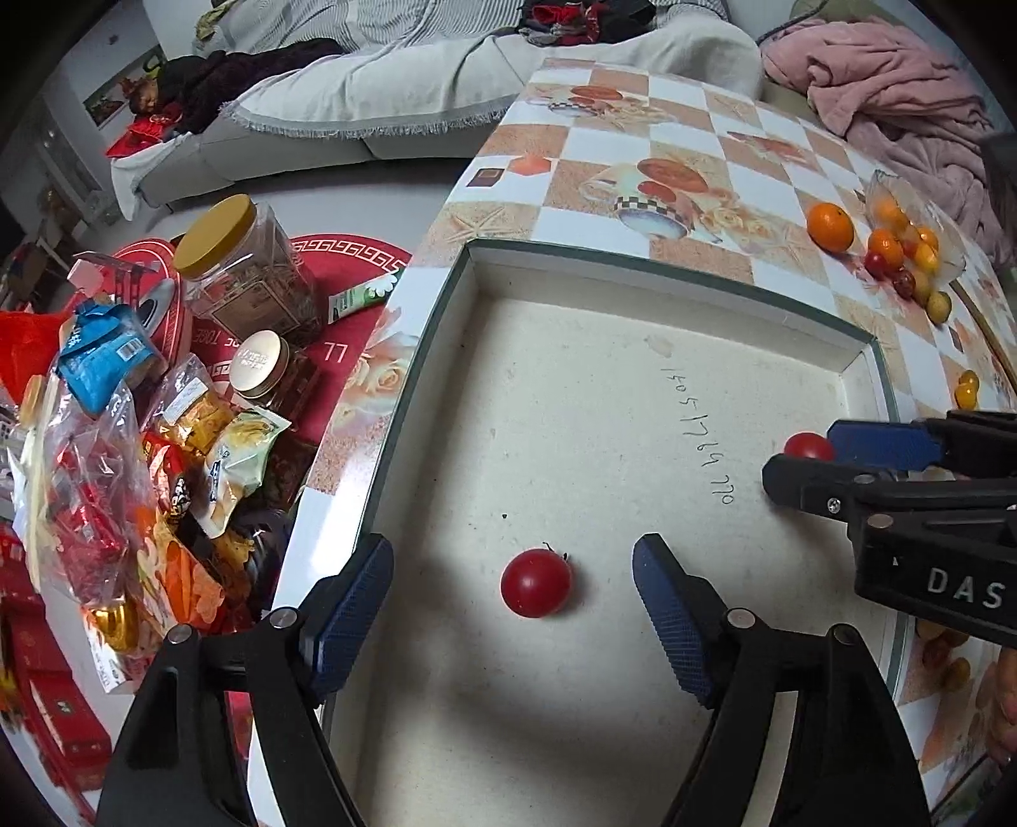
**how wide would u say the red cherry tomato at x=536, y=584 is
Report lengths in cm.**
2.4 cm

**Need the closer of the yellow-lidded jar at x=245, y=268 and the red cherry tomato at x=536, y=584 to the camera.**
The red cherry tomato

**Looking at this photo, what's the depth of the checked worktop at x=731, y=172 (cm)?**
22.4 cm

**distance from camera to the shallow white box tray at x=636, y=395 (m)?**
0.156 m

